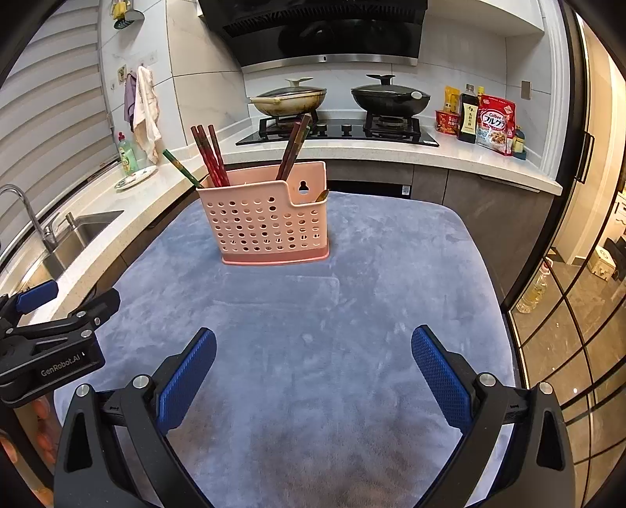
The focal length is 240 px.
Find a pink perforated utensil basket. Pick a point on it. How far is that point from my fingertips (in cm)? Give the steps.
Where the fingertips would meet: pixel (316, 329), depth ≈ 12.9 cm
Pink perforated utensil basket: pixel (264, 219), depth ≈ 33.5 cm
Forward = object depth − fingertip depth = 33.5 − 12.9 = 20.6 cm
Right of the fingertips ≈ -7.2 cm
Down from the fingertips ≈ -9.8 cm
Distance = √(forward² + right² + down²) = √(20.6² + (-7.2)² + (-9.8)²) = 23.9 cm
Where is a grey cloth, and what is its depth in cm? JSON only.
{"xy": [313, 406], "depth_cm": 22.5}
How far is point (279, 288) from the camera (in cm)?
35.3
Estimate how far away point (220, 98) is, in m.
0.878
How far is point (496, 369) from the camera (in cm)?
22.0
